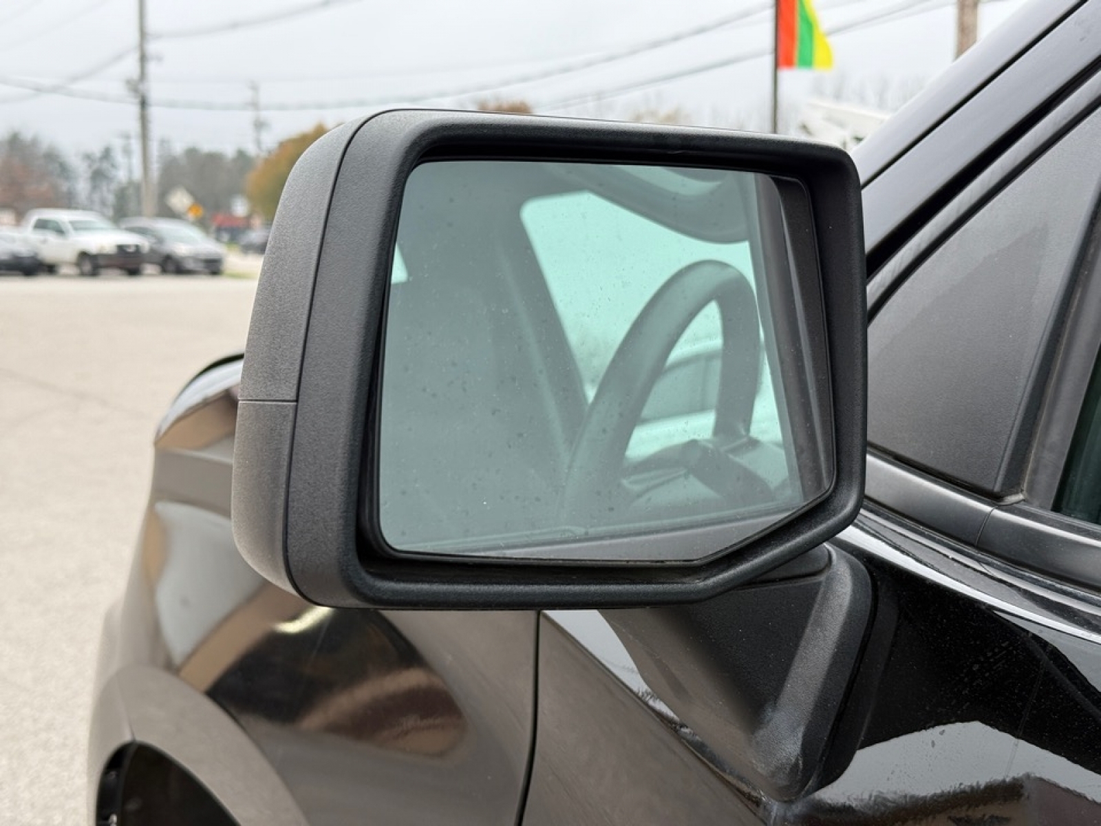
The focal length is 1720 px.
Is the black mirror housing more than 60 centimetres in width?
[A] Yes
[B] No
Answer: B
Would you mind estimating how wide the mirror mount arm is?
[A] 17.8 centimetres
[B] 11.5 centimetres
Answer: B
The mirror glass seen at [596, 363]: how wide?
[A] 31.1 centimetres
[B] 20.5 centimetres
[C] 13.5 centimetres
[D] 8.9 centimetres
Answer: B
